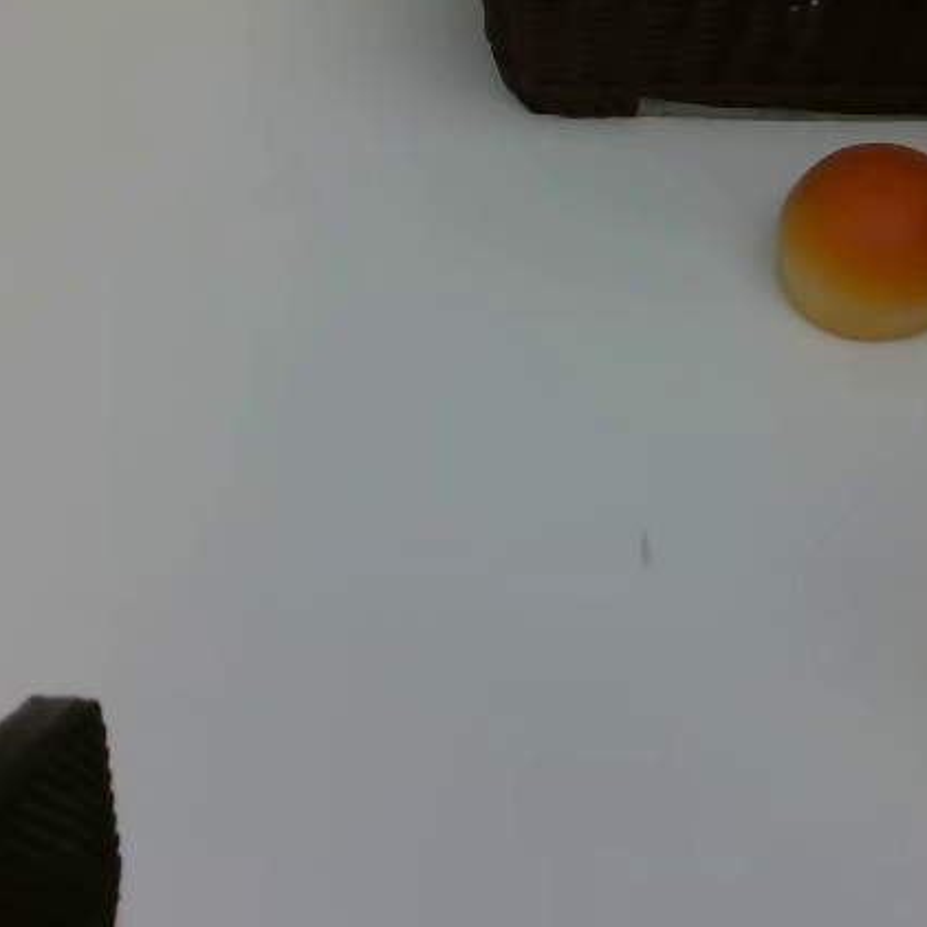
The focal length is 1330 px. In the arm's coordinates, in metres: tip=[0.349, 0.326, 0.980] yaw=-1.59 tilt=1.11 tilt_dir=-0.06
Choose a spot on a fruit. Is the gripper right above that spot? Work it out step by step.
Fruit: at (879, 241)
Where the gripper would land: below the image
Error right in the image: about 0.137 m
Error up in the image: about 0.269 m
Image right, in the arm's axes = (cos(yaw), sin(yaw)) = (cos(-1.59), sin(-1.59)) = (-0.019, -1.000)
Image up, in the arm's axes = (-sin(yaw), cos(yaw)) = (1.000, -0.019)
Move = error right * image right + error up * image up = 0.137 * (-0.019, -1.000) + 0.269 * (1.000, -0.019) = (0.266, -0.142) m
Goal = tip + move = (0.349, 0.326) + (0.266, -0.142) = (0.615, 0.184) m
Distance to move = sqrt(0.266^2 + (-0.142)^2) = 0.302 m
Lined up (within 0.02 m)? 0.302 >= 0.02, so no
